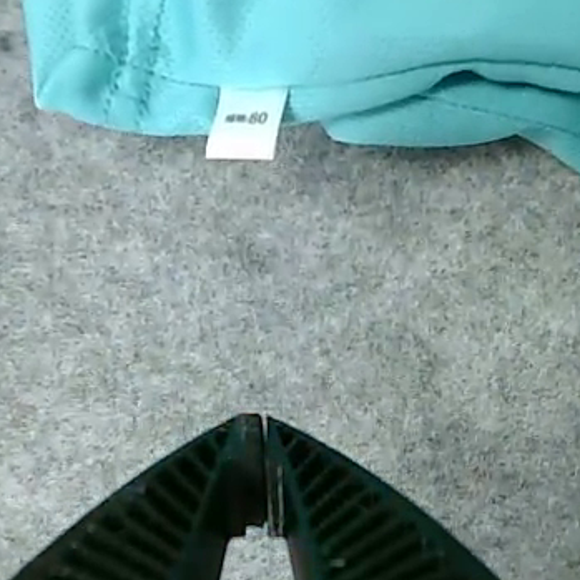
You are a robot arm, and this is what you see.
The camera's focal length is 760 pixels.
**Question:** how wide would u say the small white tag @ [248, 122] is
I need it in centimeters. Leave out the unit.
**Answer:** 1.4

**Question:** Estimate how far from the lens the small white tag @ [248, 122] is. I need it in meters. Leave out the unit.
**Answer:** 0.157

